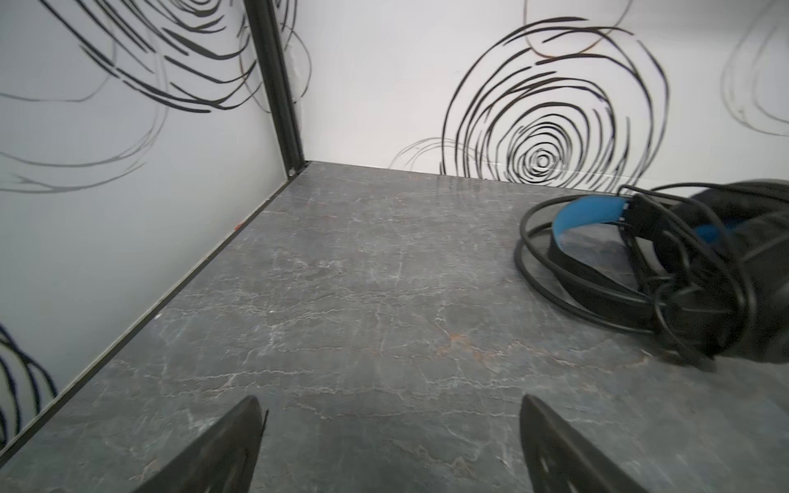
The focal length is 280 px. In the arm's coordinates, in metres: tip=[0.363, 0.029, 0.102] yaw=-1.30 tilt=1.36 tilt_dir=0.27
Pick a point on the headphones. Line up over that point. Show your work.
Headphones: at (713, 305)
Spot straight below the gripper: (389, 492)
Gap right in the picture ≈ 0.215 m
Gap up in the picture ≈ 0.075 m
Picture right, in the arm's axes = (cos(yaw), sin(yaw)) = (cos(-1.30), sin(-1.30)) = (0.267, -0.964)
Picture up, in the arm's axes = (-sin(yaw), cos(yaw)) = (0.964, 0.267)
Move = gap right · picture right + gap up · picture up = 0.215 · (0.267, -0.964) + 0.075 · (0.964, 0.267) = (0.130, -0.187) m
Target = tip + move = (0.363, 0.029) + (0.130, -0.187) = (0.493, -0.158) m
Distance to move = √(0.130² + (-0.187)²) = 0.228 m
Already lined up (within 0.02 m)? 0.228 ≥ 0.02, so no
